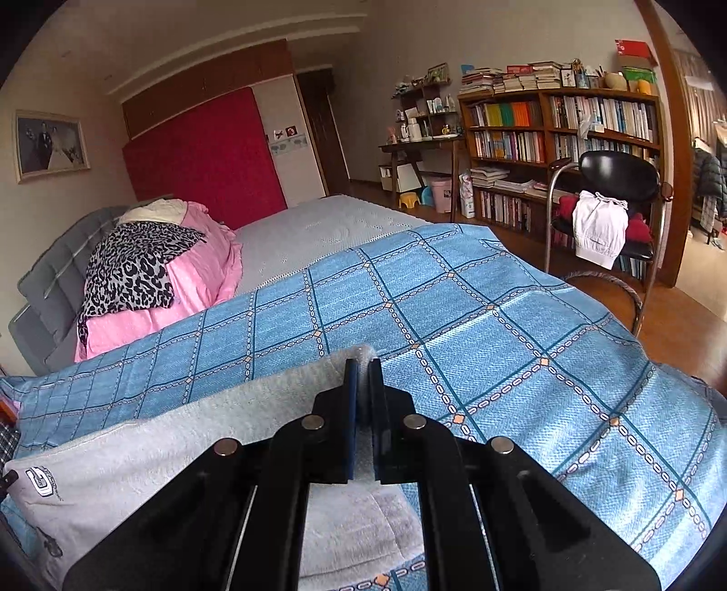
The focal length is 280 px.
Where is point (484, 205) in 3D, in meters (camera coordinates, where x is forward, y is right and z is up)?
(2.203, 1.088, 0.817)

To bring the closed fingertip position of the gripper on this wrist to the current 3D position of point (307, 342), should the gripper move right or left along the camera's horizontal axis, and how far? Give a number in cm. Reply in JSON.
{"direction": "left", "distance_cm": 8.7}

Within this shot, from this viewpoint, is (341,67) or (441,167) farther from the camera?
(341,67)

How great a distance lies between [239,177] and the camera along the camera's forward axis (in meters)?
2.86

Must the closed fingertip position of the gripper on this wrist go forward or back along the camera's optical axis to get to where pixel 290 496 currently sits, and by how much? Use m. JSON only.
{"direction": "back", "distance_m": 0.080}

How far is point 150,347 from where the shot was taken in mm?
508

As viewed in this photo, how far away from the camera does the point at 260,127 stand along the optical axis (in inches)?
107.07

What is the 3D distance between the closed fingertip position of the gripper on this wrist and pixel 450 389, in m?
0.21

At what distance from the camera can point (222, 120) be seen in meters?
2.52

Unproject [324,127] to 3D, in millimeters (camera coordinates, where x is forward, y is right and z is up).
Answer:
(4686, -708, 3310)

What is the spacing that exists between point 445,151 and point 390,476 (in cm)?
297.9

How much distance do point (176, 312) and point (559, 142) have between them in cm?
224.2

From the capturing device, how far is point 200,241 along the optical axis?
4.040 feet

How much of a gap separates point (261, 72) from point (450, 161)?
105.15 inches

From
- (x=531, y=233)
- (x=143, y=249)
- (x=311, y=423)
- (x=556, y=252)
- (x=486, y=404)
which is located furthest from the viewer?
(x=531, y=233)

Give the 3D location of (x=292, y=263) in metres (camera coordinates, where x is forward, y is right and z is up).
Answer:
(1.289, -0.319, 0.163)

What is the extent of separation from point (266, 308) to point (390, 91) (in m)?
3.50

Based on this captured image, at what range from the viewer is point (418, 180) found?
313.3cm

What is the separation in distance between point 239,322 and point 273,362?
156 mm

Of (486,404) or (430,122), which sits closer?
(486,404)

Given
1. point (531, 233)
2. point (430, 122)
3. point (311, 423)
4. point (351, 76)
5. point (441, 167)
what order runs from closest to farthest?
point (311, 423), point (531, 233), point (430, 122), point (441, 167), point (351, 76)

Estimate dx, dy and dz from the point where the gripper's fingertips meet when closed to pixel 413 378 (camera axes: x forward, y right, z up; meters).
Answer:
(0.198, 0.063, -0.062)

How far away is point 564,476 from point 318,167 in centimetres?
396.6

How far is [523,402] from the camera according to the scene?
25.0cm

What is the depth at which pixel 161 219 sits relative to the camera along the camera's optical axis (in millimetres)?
1403

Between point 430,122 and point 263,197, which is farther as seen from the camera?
point 263,197

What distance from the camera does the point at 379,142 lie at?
3.57m
